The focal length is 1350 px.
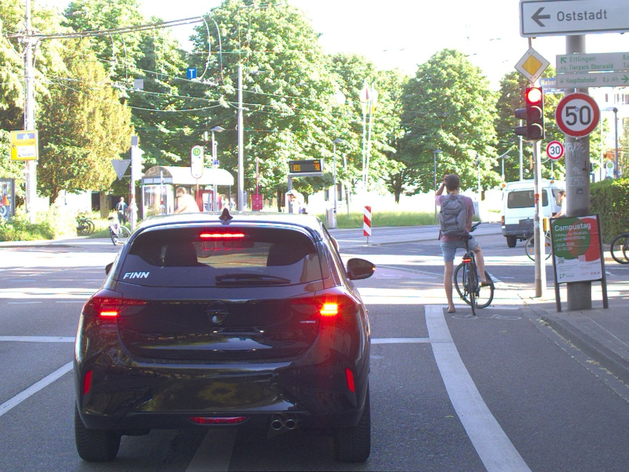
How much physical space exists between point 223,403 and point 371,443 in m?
0.92

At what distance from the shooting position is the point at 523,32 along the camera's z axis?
1779 cm

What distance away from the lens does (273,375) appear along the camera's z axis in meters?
7.30

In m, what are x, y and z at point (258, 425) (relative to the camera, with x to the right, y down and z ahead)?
(-0.30, 1.01, 7.19)

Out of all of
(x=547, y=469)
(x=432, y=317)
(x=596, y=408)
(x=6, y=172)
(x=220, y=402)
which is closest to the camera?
(x=220, y=402)

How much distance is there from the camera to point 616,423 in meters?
9.29

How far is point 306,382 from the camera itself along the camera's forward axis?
7219mm

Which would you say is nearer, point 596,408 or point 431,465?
point 431,465

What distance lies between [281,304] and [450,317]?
10.5m

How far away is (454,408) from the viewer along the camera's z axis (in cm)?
992

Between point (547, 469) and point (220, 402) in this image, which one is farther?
point (547, 469)

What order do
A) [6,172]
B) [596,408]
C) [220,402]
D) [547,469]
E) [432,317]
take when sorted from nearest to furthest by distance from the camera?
1. [220,402]
2. [547,469]
3. [596,408]
4. [432,317]
5. [6,172]

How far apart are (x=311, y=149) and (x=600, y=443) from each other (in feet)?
230

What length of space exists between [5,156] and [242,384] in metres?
57.1

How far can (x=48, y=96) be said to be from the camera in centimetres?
6254

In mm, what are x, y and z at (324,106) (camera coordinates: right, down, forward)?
(535, -7221, 75331)

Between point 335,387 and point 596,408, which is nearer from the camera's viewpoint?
point 335,387

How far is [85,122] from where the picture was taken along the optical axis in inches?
2485

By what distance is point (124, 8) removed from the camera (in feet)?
247

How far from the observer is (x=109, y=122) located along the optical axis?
6285cm

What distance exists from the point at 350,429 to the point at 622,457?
74.2 inches

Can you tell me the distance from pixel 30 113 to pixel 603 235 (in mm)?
38774

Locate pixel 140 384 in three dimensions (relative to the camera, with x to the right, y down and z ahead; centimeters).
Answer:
(-96, 81, 738)
